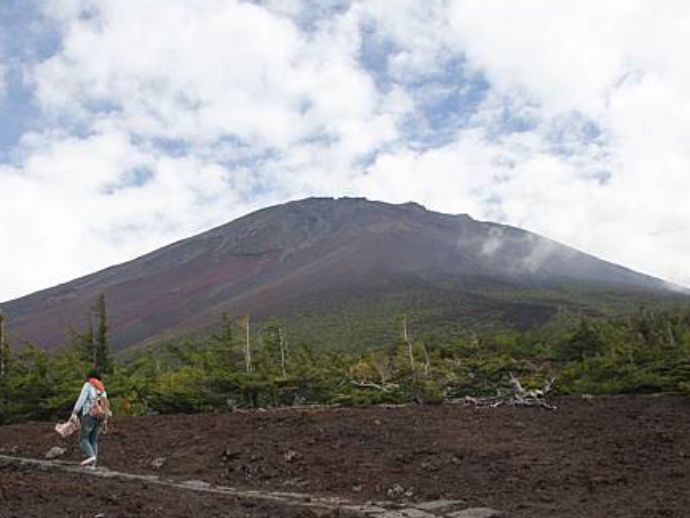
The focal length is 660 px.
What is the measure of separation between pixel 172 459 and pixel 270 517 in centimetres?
389

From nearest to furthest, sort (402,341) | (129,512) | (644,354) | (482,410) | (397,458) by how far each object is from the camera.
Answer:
1. (129,512)
2. (397,458)
3. (482,410)
4. (644,354)
5. (402,341)

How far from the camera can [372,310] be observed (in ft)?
249

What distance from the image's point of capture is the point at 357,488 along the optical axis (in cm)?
780

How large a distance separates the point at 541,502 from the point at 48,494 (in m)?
4.92

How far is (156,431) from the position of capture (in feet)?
36.3

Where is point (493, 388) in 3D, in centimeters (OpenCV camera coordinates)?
(328, 289, 1477)

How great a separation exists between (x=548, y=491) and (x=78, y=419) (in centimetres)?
643

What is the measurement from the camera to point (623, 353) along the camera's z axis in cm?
1436

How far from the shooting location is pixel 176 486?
24.7ft

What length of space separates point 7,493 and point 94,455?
3616 millimetres

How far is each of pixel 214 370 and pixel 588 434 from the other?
8031mm

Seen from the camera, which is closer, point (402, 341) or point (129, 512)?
point (129, 512)

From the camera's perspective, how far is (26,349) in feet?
44.6

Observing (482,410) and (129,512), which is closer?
(129,512)

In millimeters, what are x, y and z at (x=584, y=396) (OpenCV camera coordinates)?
(4562, 2641, 12824)

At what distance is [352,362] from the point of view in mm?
18951

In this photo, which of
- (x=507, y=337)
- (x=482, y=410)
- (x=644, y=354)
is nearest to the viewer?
(x=482, y=410)

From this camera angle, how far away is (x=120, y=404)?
1403 cm

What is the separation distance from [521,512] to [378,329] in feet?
184

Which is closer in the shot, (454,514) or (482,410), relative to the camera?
(454,514)

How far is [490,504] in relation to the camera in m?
6.92

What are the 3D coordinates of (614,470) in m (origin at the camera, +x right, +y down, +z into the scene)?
(3.19, 2.52, 7.94)
